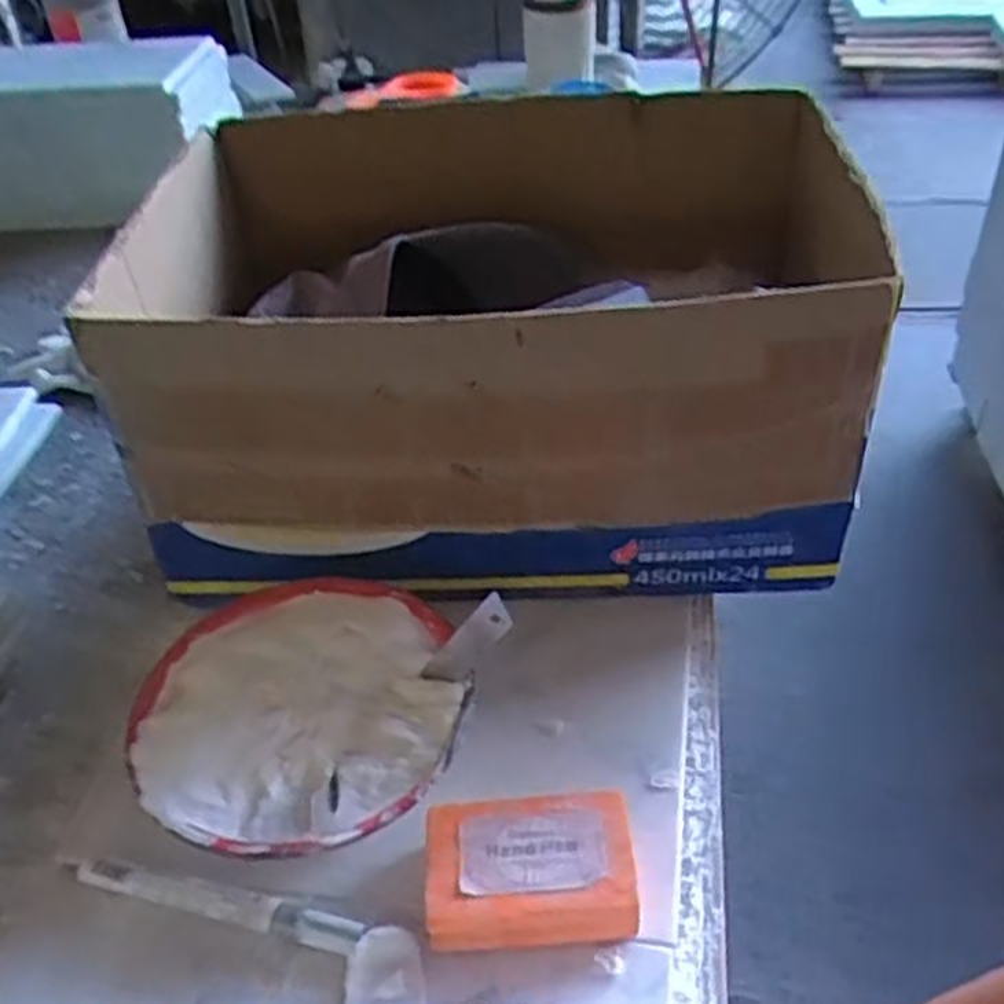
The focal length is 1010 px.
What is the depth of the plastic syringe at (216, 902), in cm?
47.3
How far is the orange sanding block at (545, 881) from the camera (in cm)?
46.0
